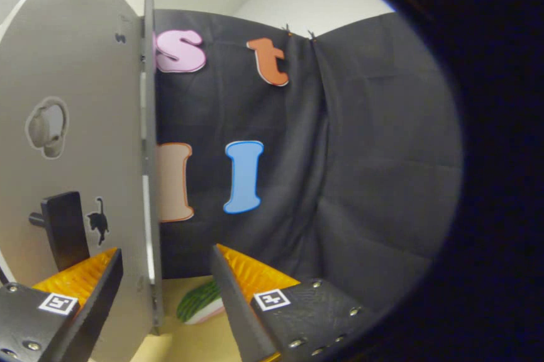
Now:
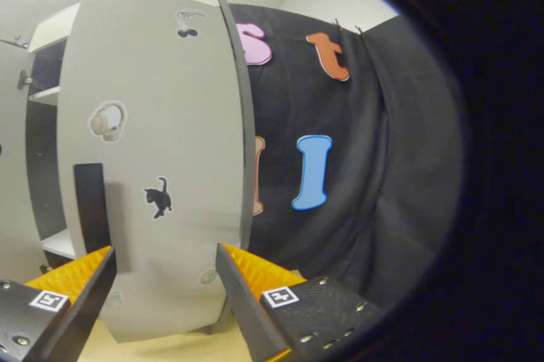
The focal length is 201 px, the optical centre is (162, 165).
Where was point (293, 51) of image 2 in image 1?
[229, 57]
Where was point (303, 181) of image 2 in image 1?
[234, 185]
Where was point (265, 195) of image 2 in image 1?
[194, 200]
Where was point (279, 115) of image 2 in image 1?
[207, 121]
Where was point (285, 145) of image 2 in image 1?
[214, 151]
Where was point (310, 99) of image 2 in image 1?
[242, 105]
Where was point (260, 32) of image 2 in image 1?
[198, 39]
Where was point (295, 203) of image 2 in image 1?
[227, 207]
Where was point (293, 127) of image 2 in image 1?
[222, 133]
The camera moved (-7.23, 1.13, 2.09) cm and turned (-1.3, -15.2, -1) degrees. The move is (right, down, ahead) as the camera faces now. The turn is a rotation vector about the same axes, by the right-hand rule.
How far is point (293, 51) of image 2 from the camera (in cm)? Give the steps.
Match in image 1: (229, 57)
Lens distortion: too large to triangulate
Depth by eye ≈ 56.5 cm
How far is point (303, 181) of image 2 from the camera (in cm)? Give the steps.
Match in image 1: (234, 185)
Lens distortion: too large to triangulate
Depth by eye ≈ 62.3 cm
